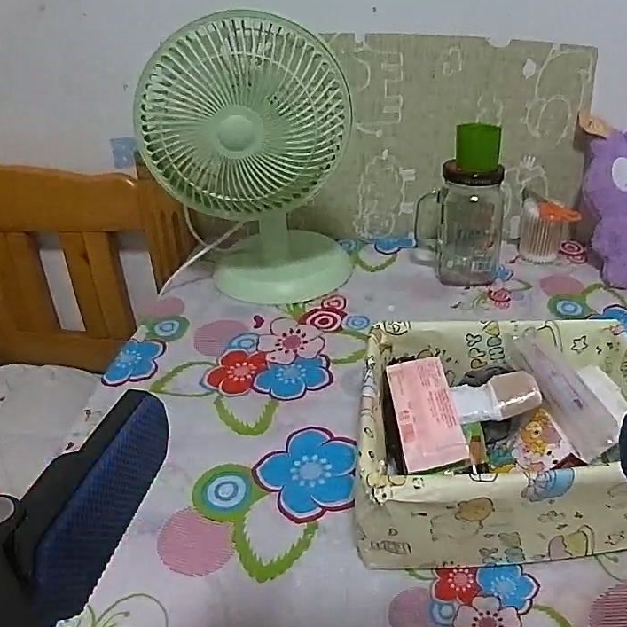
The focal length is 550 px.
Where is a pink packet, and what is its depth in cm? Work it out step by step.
Position in the image: (431, 438)
Edges: (397, 421), (453, 407)
Span in the image = √((453 − 397)² + (421 − 407)²) = 58 px
Physical span ≈ 3.7 cm
Distance = focal length × physical span / span in the image = 550 × 3.7 / 58 = 35.1 cm
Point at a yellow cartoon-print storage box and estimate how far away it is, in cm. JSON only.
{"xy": [411, 521], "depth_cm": 26.8}
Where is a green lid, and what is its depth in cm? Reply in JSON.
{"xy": [475, 142], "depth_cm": 59.6}
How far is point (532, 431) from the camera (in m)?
0.341
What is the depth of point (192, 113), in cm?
47.6
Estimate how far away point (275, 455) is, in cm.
39.9
